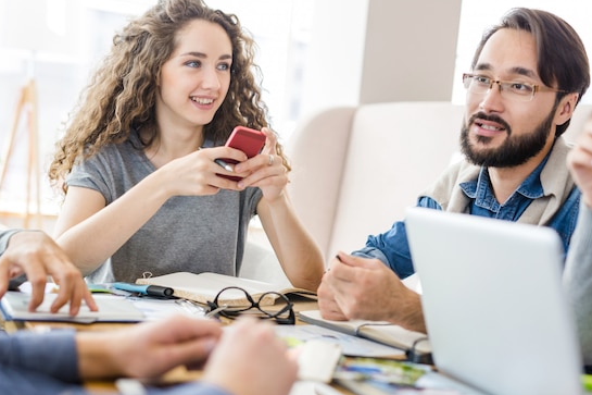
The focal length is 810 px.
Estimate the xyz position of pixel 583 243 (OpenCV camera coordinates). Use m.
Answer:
(0.37, 0.06, 1.04)

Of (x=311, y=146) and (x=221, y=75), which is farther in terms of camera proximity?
(x=311, y=146)

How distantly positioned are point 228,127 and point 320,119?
0.61 m

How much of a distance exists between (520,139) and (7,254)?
0.99m

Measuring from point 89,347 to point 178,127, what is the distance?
3.88 ft

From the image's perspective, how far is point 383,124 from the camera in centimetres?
259

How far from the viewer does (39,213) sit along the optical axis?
3.38m

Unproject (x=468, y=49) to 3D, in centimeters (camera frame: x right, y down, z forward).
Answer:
(81, -70, 381)

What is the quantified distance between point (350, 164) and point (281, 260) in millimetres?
842

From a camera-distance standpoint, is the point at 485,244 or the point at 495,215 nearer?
the point at 485,244

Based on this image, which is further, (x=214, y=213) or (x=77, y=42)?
(x=77, y=42)

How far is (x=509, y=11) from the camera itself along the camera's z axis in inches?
66.3

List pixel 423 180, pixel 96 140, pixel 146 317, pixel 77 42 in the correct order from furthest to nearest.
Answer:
1. pixel 77 42
2. pixel 423 180
3. pixel 96 140
4. pixel 146 317

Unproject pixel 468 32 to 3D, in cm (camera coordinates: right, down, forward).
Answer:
(81, -78, 381)

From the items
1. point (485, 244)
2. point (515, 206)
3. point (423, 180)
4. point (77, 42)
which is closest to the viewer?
point (485, 244)

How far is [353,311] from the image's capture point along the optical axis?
127 centimetres

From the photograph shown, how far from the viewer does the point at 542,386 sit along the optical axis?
79 centimetres

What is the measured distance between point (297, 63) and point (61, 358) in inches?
125

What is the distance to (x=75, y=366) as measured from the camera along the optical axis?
890 mm

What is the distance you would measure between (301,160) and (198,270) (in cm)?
82

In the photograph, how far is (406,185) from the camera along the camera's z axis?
2.43 m

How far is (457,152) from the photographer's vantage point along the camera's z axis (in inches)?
88.8

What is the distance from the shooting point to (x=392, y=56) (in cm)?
285
